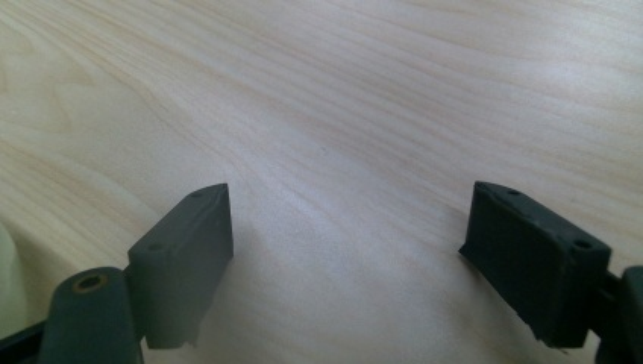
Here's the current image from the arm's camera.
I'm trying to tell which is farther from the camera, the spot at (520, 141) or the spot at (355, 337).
spot at (520, 141)
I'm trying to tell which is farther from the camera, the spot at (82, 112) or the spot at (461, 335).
spot at (82, 112)
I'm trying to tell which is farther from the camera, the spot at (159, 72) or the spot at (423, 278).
spot at (159, 72)
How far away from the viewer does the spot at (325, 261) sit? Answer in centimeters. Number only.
10.3
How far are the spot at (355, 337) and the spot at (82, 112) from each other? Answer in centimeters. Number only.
13.5
